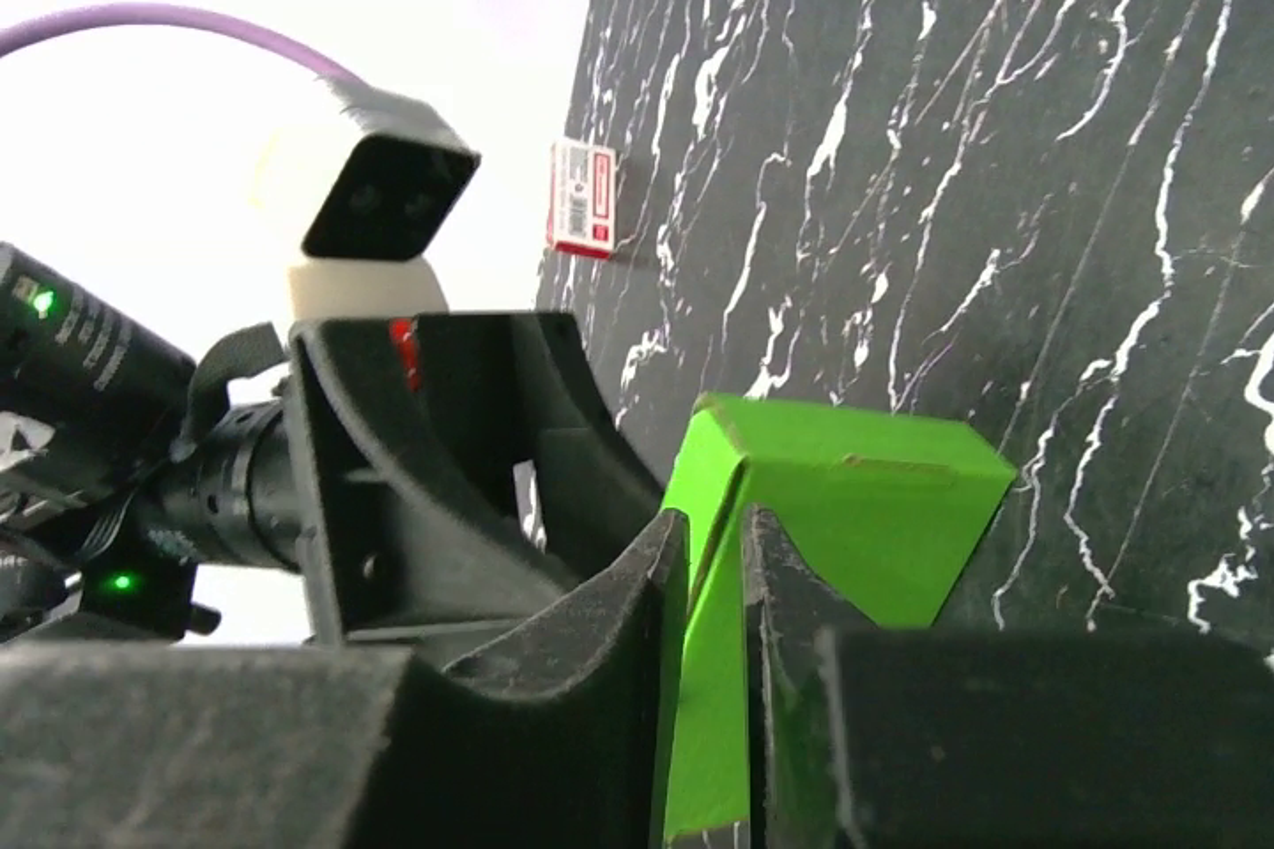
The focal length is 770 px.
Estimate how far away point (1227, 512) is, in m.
0.148
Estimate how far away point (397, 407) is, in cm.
18.4
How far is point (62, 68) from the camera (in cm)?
48.5
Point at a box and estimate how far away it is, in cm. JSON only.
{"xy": [581, 207], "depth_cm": 46.5}
